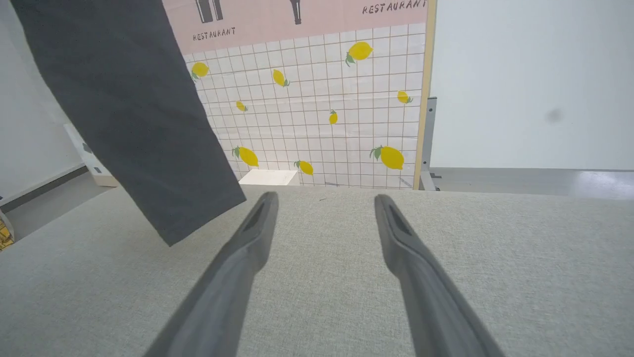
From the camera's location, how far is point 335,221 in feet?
1.10

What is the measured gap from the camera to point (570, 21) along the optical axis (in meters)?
0.65

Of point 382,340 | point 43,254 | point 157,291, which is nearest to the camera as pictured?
point 382,340

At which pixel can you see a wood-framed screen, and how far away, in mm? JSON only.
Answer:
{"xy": [317, 99], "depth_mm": 805}

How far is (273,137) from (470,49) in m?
0.71

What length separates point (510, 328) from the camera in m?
0.19

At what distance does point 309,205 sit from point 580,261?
318mm

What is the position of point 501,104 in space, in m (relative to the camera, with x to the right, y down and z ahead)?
(0.622, -0.247, 0.801)

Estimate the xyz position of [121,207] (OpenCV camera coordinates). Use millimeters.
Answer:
(-362, 54, 446)

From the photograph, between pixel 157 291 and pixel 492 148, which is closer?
pixel 157 291

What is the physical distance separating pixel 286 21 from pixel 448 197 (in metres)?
0.67

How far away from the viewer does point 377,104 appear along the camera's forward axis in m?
0.76

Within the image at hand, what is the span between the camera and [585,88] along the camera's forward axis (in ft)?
2.33

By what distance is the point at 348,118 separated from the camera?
2.640ft

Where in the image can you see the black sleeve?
(133, 109)

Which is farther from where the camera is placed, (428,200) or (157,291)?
(428,200)

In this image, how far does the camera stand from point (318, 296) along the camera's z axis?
23.9 centimetres

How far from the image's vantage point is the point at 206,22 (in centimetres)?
77.3

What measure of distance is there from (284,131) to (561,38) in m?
0.90
